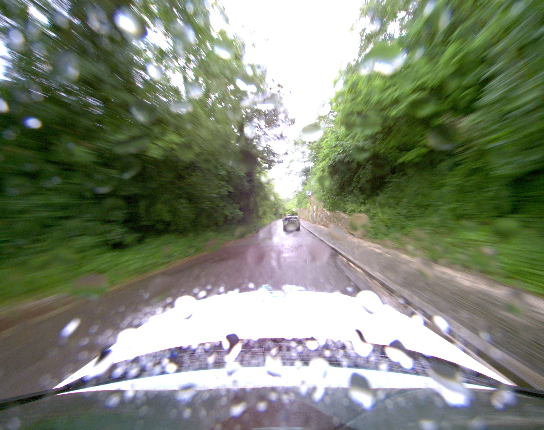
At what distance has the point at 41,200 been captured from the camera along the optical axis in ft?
13.9

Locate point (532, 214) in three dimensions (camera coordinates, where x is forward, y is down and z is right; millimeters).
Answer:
(3956, 10, 4991)

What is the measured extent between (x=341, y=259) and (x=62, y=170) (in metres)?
7.66

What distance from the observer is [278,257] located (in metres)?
7.29

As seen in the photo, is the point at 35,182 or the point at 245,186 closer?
the point at 35,182

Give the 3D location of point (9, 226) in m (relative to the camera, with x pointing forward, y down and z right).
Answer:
(3.99, 0.24, -5.21)

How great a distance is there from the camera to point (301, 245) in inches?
397

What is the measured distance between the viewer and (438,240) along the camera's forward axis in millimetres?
5500

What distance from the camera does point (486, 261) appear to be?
12.9 ft

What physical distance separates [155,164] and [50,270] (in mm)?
3760

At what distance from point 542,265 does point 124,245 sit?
9.88m

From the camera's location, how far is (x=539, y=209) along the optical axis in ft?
13.9

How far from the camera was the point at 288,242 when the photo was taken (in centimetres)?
1138

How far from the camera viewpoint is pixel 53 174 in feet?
14.8

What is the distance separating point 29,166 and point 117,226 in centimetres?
200

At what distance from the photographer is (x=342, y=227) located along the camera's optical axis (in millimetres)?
13343

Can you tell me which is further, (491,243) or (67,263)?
(491,243)

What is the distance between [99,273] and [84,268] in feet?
1.01

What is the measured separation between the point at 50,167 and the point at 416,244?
9929 millimetres

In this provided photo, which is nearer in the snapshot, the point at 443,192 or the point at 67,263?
the point at 67,263

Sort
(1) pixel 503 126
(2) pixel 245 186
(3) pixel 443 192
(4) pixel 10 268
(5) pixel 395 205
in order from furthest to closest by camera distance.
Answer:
(2) pixel 245 186 → (5) pixel 395 205 → (3) pixel 443 192 → (4) pixel 10 268 → (1) pixel 503 126

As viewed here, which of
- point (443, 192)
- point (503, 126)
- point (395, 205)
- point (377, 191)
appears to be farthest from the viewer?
point (377, 191)

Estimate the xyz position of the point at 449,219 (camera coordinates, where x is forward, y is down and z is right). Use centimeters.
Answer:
(635, 16, 541)
